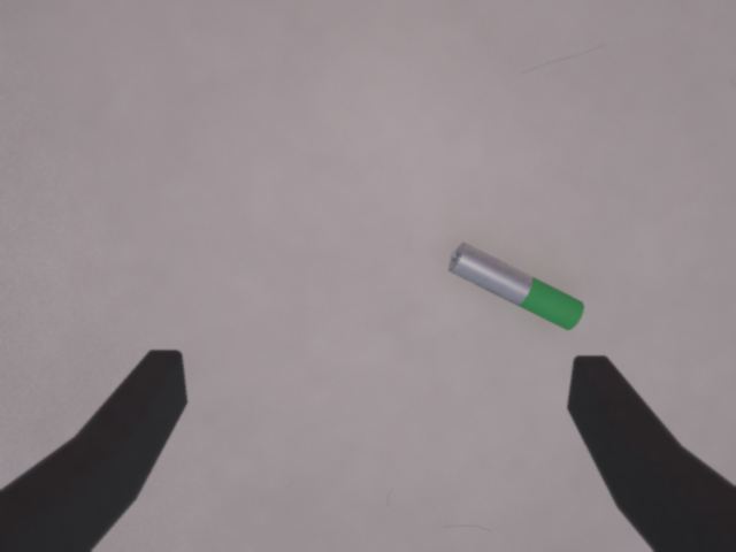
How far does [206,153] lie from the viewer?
0.196m

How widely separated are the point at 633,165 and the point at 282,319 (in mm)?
123

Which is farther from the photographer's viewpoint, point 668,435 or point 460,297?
point 460,297

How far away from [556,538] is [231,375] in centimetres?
12.9

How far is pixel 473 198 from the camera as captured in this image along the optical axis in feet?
0.661

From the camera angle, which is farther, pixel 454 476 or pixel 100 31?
pixel 454 476

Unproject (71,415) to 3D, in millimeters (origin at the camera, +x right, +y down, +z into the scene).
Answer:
(-99, 47, 211)

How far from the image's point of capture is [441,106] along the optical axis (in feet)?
0.643

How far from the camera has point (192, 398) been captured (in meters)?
0.211

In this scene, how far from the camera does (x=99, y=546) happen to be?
220mm

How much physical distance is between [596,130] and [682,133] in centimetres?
2.8

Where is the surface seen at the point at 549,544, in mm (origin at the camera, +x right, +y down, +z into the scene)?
(65, 96, 225)

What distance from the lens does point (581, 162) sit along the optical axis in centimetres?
20.1

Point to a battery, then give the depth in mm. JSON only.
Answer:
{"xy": [515, 286], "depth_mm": 197}

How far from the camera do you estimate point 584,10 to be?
192 mm

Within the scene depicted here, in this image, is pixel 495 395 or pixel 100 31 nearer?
pixel 100 31

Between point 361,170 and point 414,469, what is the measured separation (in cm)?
10.4

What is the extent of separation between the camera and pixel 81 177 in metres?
0.197
